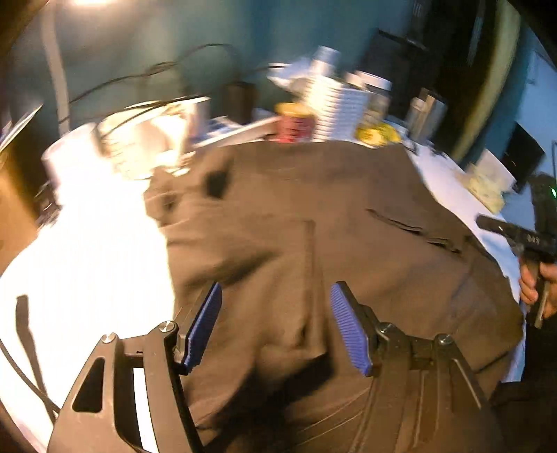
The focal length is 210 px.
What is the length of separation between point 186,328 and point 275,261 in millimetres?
135

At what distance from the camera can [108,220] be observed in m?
0.20

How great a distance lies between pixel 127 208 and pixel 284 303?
21.1cm

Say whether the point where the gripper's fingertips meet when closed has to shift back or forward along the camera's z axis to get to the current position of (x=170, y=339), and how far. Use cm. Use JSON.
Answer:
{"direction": "back", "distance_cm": 6.6}

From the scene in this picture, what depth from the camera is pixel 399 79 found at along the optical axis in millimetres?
469

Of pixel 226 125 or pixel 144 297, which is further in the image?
pixel 226 125

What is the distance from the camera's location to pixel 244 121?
31.7 cm

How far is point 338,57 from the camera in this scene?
0.961 feet

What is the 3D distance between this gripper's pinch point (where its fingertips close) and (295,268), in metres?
0.07

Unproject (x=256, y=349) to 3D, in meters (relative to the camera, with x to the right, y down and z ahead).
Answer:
(-0.016, 0.094, 0.148)

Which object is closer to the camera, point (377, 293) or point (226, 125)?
point (377, 293)

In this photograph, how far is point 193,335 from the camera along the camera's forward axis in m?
0.07

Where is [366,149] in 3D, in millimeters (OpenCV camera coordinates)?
(154, -137, 327)

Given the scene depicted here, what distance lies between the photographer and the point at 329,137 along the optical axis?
349 mm

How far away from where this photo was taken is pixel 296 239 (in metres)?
0.22

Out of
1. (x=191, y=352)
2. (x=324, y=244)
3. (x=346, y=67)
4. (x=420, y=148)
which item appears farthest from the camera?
(x=420, y=148)

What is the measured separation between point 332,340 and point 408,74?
0.76 m

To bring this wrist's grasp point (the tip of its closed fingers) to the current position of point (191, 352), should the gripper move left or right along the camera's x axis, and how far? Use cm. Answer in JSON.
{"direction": "left", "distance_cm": 3.1}

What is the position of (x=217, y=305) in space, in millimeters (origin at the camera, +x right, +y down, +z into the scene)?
(-31, 40, 104)

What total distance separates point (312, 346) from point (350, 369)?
42 millimetres

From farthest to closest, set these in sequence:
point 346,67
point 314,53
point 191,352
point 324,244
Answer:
point 346,67 → point 314,53 → point 324,244 → point 191,352

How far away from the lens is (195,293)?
0.15 metres

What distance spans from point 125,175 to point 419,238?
1.387 feet

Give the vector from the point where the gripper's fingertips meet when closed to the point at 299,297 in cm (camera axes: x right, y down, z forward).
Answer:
(2.0, 2.6, 5.1)

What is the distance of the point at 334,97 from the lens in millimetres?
286

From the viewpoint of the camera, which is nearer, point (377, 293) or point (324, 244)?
point (377, 293)

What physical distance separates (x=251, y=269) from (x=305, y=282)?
5.1 centimetres
